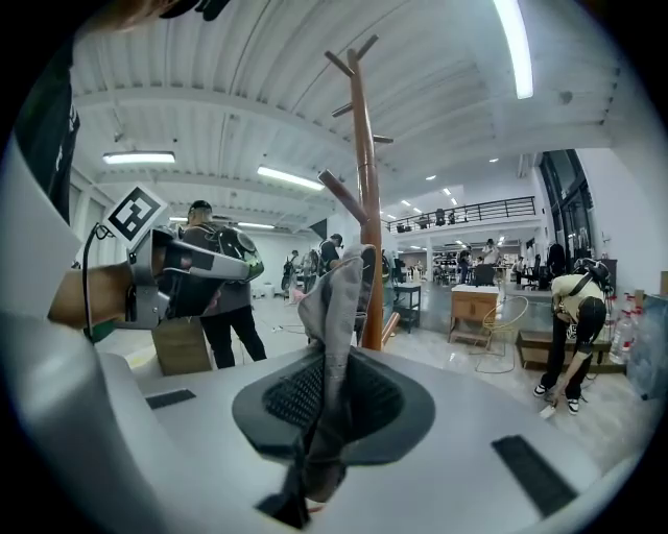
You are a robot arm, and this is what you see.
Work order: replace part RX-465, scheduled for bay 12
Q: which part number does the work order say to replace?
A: The work order says to replace part RX-465.
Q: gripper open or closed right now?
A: Looks closed on the grey fabric.
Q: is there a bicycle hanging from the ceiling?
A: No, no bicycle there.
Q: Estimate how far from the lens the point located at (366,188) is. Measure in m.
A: From where the picture was taken, the point located at (366,188) is about 0.25 metres away.
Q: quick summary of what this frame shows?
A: A fisheye view of a large white workshop with a wooden coat stand and grey fabric near the gripper, and several people working in the background.
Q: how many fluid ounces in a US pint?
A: 16 fluid ounces.
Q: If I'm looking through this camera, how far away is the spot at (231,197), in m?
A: The spot at (231,197) appears at a camera distance of 3.75 metres.
